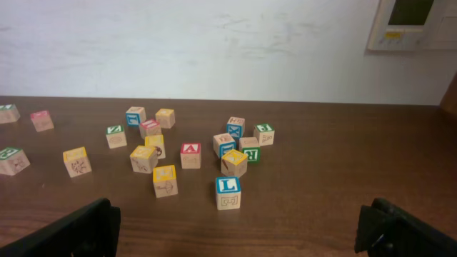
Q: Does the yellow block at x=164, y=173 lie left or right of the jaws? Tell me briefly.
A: Left for the yellow block at x=164, y=173.
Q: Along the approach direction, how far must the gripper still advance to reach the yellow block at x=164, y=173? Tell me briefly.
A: Roughly 0.194 metres.
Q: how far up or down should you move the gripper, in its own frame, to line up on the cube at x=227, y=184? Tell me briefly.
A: The gripper should go 0.123 metres down.
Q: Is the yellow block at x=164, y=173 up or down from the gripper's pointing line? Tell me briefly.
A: Go down.
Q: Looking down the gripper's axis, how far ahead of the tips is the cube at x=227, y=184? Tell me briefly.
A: Roughly 0.174 metres.
